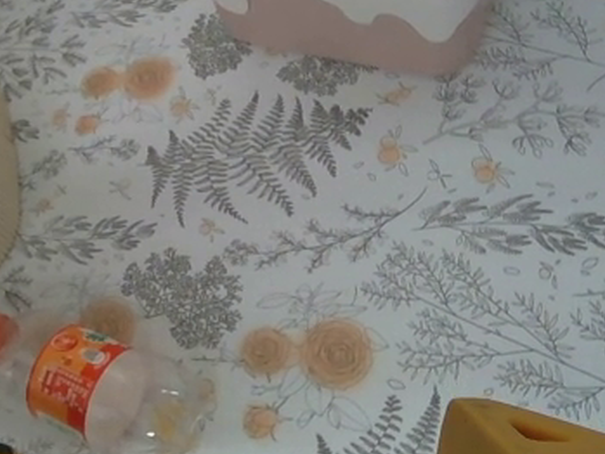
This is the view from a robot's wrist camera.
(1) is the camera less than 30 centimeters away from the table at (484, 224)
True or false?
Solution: false
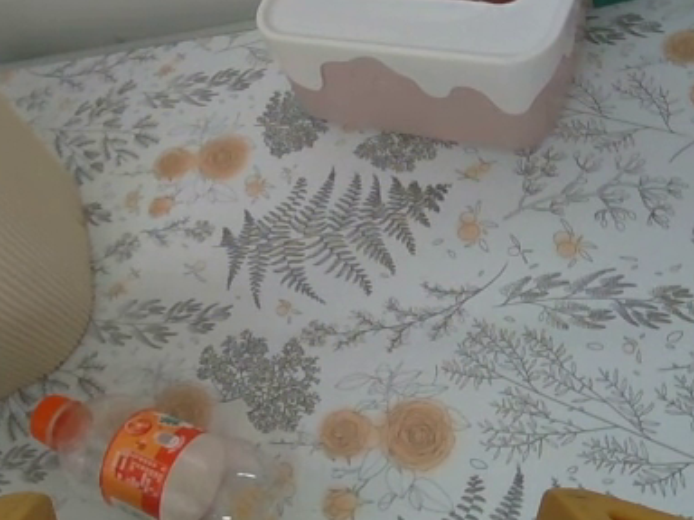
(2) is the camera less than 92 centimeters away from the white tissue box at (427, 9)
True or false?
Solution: true
